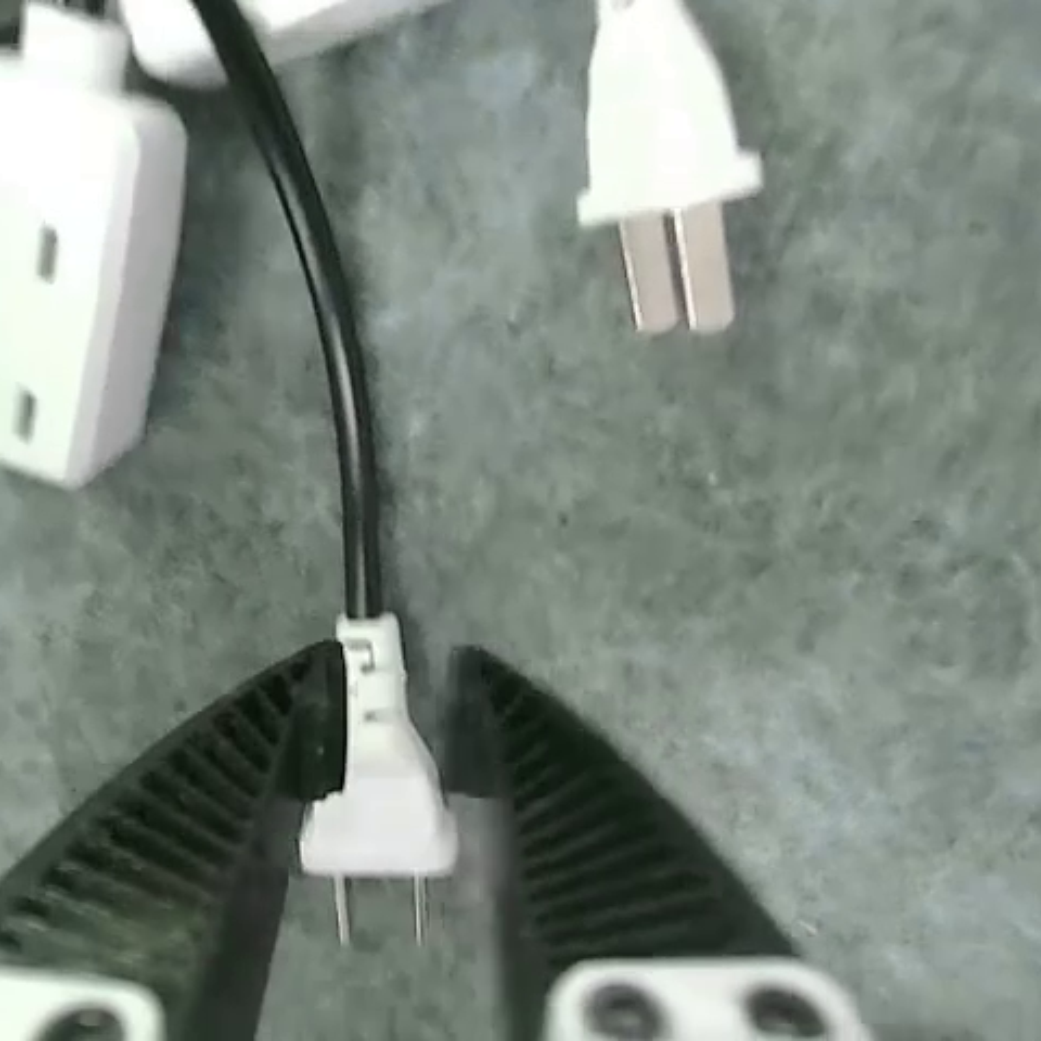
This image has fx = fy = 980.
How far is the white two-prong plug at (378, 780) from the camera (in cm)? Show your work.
Physical span ≈ 3.9 cm
Edges: (378, 617), (378, 877)
Span in the image = 877 − 617 = 260 px
Depth = focal length × physical span ÷ span in the image = 980 × 3.9 ÷ 260 = 14.7 cm
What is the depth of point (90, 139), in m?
0.118
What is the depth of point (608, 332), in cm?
14.3
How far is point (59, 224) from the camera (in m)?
0.120
